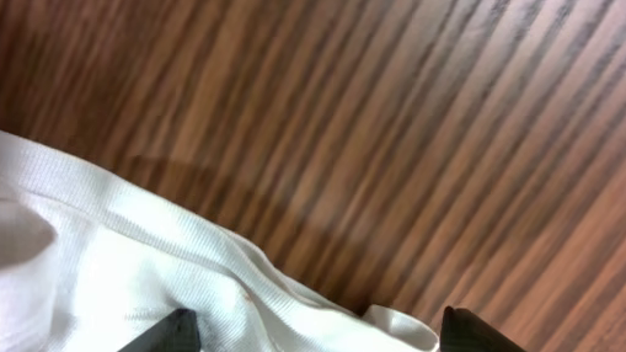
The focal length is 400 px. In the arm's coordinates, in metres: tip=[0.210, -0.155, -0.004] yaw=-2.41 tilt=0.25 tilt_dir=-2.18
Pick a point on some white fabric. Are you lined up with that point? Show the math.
White fabric: pixel (75, 255)
Going straight down, the gripper lands at: (324, 313)
Gap right in the image ~ -0.053 m
Gap up in the image ~ 0.022 m
Image right, in the arm's axes = (cos(yaw), sin(yaw)) = (cos(-2.41), sin(-2.41)) = (-0.744, -0.668)
Image up, in the arm's axes = (-sin(yaw), cos(yaw)) = (0.668, -0.744)
Move = gap right * image right + gap up * image up = -0.053 * (-0.744, -0.668) + 0.022 * (0.668, -0.744) = (0.054, 0.019) m
Target = tip + move = (0.210, -0.155) + (0.054, 0.019) = (0.264, -0.136) m
Length of the move = sqrt(0.054**2 + 0.019**2) = 0.057 m
Lined up (within 0.02 m)? 0.057 >= 0.02, so no
